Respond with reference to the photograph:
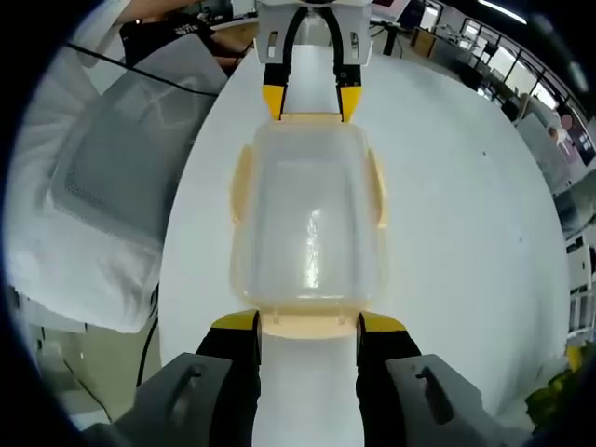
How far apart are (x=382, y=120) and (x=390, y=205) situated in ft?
0.567

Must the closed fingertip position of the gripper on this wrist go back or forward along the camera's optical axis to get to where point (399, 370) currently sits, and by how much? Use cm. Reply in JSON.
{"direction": "back", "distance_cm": 7.6}

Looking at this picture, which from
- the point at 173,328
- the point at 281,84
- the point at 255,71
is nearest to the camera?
the point at 281,84

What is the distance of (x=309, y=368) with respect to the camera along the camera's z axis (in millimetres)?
160

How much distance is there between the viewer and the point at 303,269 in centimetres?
17.0

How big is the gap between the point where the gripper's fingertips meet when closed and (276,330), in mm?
35

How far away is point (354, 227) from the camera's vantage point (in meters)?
0.182

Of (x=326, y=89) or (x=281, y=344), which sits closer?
(x=281, y=344)

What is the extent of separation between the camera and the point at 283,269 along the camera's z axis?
0.567 feet

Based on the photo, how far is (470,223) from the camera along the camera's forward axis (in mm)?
222

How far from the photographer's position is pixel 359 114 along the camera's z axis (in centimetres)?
29.3

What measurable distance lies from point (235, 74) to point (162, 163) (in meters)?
0.312

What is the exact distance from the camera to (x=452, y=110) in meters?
0.345

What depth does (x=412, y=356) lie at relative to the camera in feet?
0.197

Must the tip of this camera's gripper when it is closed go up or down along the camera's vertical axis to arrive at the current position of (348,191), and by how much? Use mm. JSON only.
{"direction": "up", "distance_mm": 91}

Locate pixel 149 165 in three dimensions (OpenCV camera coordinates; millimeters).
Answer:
(-221, -88, 206)

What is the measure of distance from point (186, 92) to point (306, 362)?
1.514 feet

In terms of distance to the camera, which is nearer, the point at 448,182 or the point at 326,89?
the point at 448,182

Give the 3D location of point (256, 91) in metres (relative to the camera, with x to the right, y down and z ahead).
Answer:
(-0.096, -0.269, 0.317)

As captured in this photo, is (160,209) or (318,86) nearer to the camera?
(160,209)

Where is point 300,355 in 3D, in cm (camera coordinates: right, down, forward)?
(-0.5, 12.6, 16.5)

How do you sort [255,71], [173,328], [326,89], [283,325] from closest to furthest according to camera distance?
[283,325] < [173,328] < [326,89] < [255,71]

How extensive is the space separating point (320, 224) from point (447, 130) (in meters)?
0.371

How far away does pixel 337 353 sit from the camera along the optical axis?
6.54 inches

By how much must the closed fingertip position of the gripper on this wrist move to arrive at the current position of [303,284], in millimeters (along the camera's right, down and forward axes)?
(-13, -6, 38)

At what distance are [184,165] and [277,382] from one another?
327mm

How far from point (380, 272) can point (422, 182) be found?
14.9 centimetres
